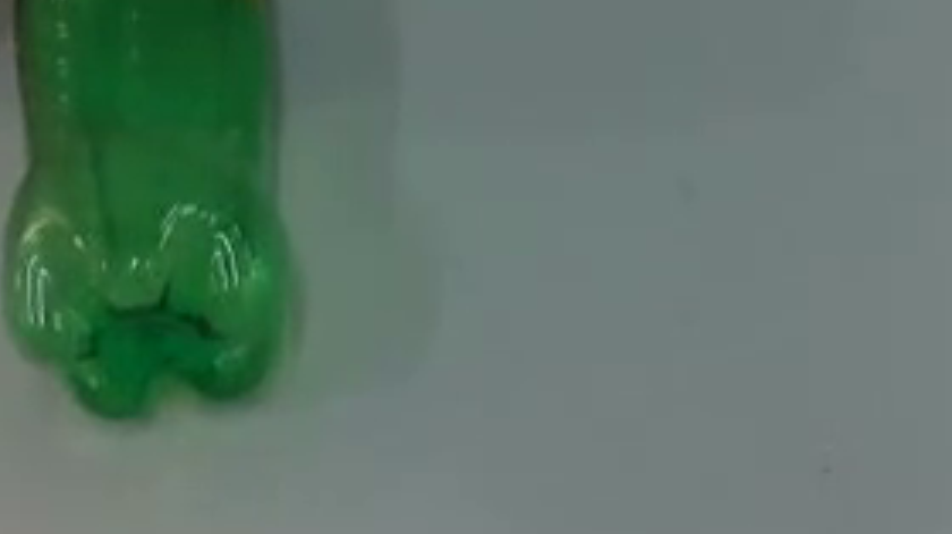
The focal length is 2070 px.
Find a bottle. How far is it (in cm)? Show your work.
Position in the image: (144, 236)
Endpoints: (17, 48), (268, 30)
Size in pixels = sqrt((268 - 17)^2 + (48 - 30)^2) = 252 px
Physical size: about 5.8 cm
Depth = focal length * physical size / size in pixels = 2070 * 5.8 / 252 = 47.6 cm
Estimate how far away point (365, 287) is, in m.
0.498
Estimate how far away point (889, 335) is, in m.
0.486
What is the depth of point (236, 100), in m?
0.481
